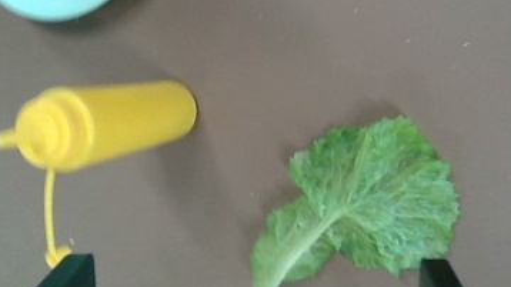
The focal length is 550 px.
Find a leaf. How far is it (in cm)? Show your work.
Location: (376, 202)
Endpoints: (267, 227), (449, 179)
Apparent size = sqrt((449 - 267)^2 + (227 - 179)^2) = 188 px
Actual size ≈ 13.7 cm
Distance = focal length * actual size / apparent size = 550 * 13.7 / 188 = 40.1 cm
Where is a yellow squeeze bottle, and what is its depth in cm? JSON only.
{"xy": [69, 130], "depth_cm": 30.6}
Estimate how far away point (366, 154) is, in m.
0.383
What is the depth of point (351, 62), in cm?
40.9
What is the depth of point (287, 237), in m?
0.401
